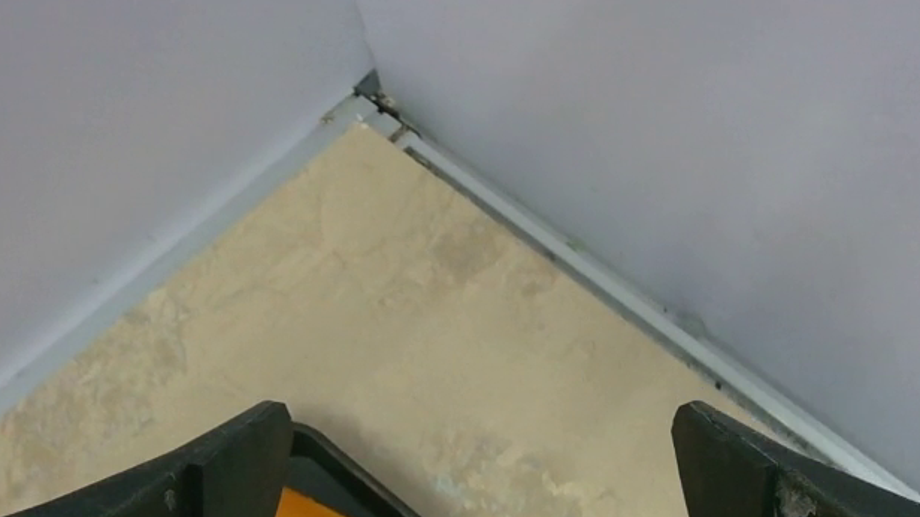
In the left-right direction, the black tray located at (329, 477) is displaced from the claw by 9.2 centimeters left.
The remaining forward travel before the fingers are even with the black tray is 9.8 centimeters.
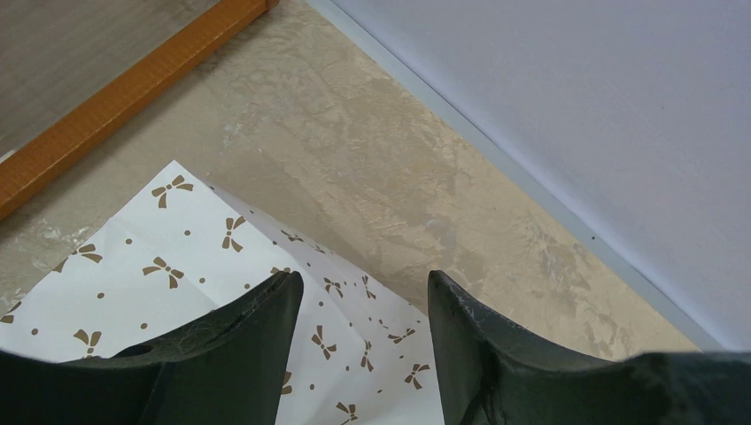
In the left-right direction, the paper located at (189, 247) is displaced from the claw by 8.5 centimeters left.
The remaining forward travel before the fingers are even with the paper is 2.9 centimeters.
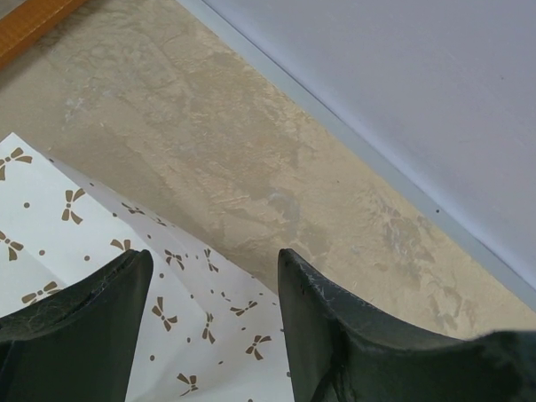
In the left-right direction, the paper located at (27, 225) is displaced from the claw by 9.0 centimeters left.
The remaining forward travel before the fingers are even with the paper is 2.9 centimeters.
